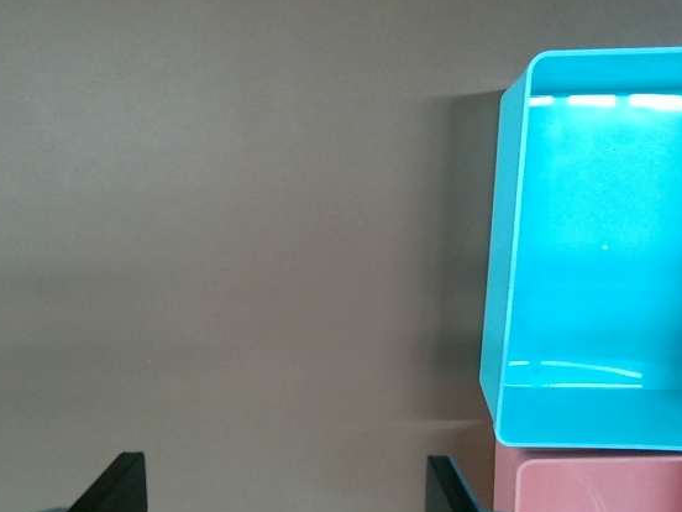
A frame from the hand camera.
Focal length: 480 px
Euclidean distance, fingertips → the blue bin @ (597, 358)? A rough figure will do. Reply in plain English.

The gap from the gripper tips to the blue bin @ (597, 358) is around 45 centimeters.

